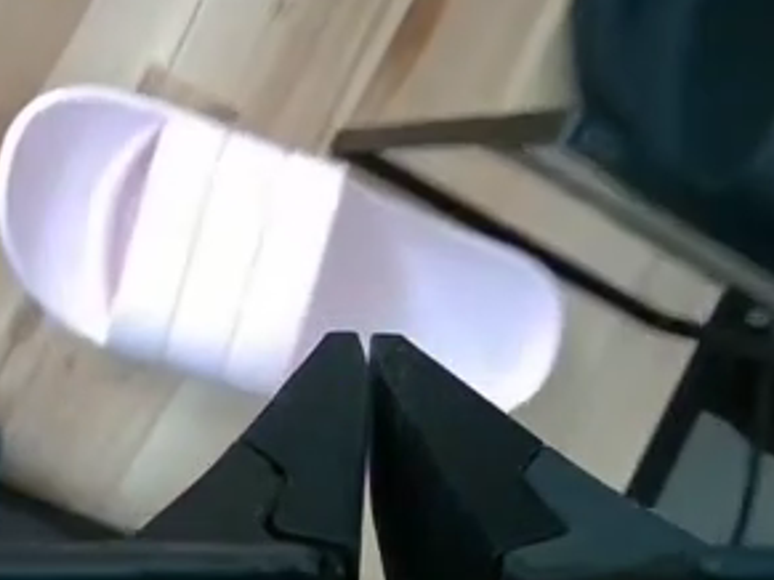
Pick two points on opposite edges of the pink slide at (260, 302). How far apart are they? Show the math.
Physical size ≈ 8.8 cm
Edges: (231, 384), (312, 158)
Apparent size = √((312 - 231)² + (384 - 158)²) = 240 px
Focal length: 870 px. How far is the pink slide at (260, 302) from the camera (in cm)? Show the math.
Depth = focal length × physical size / apparent size = 870 × 8.8 / 240 = 31.9 cm
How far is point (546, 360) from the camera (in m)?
0.41
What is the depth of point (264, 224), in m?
0.31
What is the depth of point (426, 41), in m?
0.39
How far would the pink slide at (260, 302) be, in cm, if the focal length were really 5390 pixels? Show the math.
Depth = focal length × physical size / apparent size = 5390 × 8.8 / 240 = 197.6 cm
